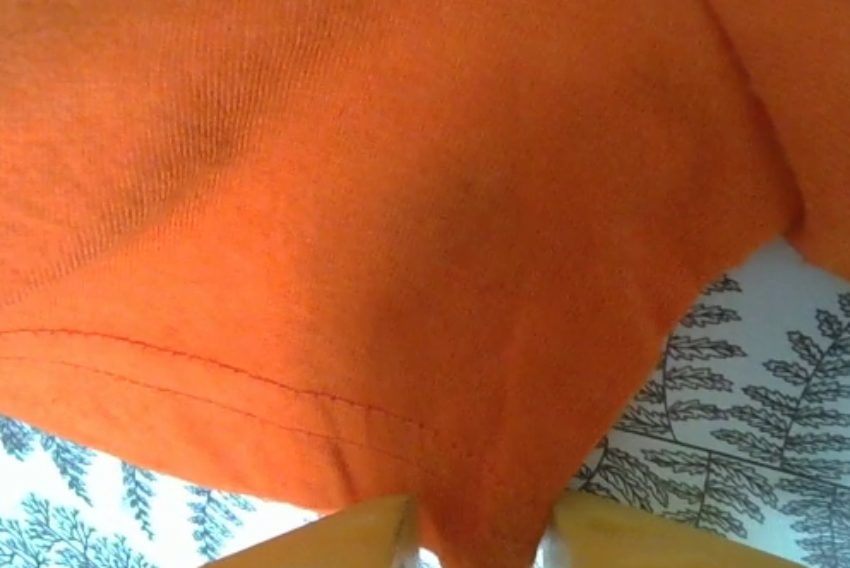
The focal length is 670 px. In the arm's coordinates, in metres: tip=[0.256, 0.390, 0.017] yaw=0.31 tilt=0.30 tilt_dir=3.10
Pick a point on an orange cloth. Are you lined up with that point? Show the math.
Orange cloth: pixel (340, 172)
Going straight down, the gripper lands at: (481, 522)
Gap right in the picture ≈ -0.018 m
Gap up in the picture ≈ 0.049 m
Picture right, in the arm's axes = (cos(yaw), sin(yaw)) = (cos(0.31), sin(0.31)) = (0.952, 0.305)
Picture up, in the arm's axes = (-sin(yaw), cos(yaw)) = (-0.305, 0.952)
Move = gap right * picture right + gap up * picture up = -0.018 * (0.952, 0.305) + 0.049 * (-0.305, 0.952) = (-0.032, 0.041) m
Target = tip + move = (0.256, 0.390) + (-0.032, 0.041) = (0.224, 0.431) m
Distance to move = sqrt((-0.032)^2 + 0.041^2) = 0.052 m
Lined up (within 0.02 m)? 0.052 >= 0.02, so no
